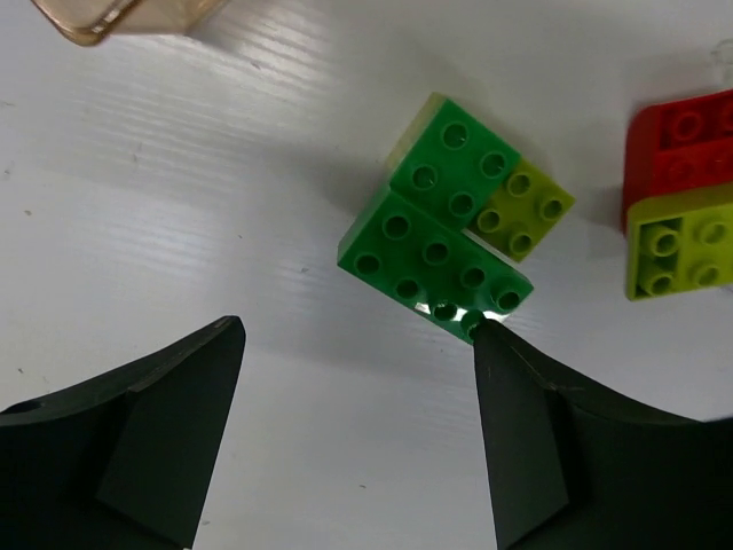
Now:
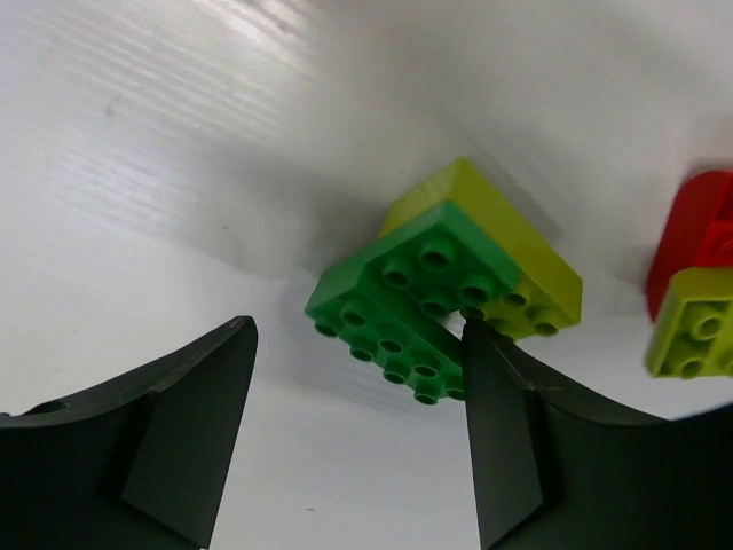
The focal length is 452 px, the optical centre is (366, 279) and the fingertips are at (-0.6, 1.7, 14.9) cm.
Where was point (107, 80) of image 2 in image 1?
[129, 134]
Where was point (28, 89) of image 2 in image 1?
[73, 153]
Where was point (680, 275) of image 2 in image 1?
[637, 205]
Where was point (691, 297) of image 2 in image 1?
[643, 220]
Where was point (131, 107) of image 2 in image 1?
[150, 151]
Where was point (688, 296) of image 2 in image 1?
[641, 219]
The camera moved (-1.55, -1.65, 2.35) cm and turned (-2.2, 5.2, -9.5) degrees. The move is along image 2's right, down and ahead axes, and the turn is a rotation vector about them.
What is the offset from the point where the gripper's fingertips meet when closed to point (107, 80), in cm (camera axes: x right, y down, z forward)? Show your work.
In image 1: (129, 134)
Lens distortion: small
With the camera's turn undone = (129, 134) rotated by (2.2, -5.2, 9.5) degrees = (101, 63)
Disparity in y = 63 - 80 = -17 px
Pixels from centre = 63 - 279 = -216 px
Depth = (focal length * move down - pixels from centre * move ahead) / disparity = (452 * (-1.65) - (-216) * 2.35) / (-17) = (-745.8 - (-507.6)) / (-17) = -238.2 / (-17) = 14.0 cm
Right of the camera ~ -8.2 cm
Down from the camera ~ -6.2 cm
Offset = (right, down, depth) - fingertips = (-8.2, -6.2, 14.0) - (-0.6, 1.7, 14.9) = (-7.6, -7.9, -0.9) cm
Is that point where the fingertips would close? no
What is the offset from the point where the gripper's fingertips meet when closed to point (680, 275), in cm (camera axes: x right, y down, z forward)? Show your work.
In image 1: (637, 205)
Lens distortion: small
With the camera's turn undone = (637, 205) rotated by (2.2, -5.2, 9.5) degrees = (595, 232)
Disparity in x = 595 - 680 = -85 px
Pixels from centre = 595 - 366 = 229 px
Depth = (focal length * move right - pixels from centre * move ahead) / disparity = (452 * (-1.55) - 229 * 2.35) / (-85) = (-700.6 - 538.15) / (-85) = -1238.75 / (-85) = 14.6 cm
Right of the camera ~ 10.3 cm
Down from the camera ~ -0.1 cm
Offset = (right, down, depth) - fingertips = (10.3, -0.1, 14.6) - (-0.6, 1.7, 14.9) = (10.9, -1.8, -0.3) cm
Is that point where the fingertips would close? no
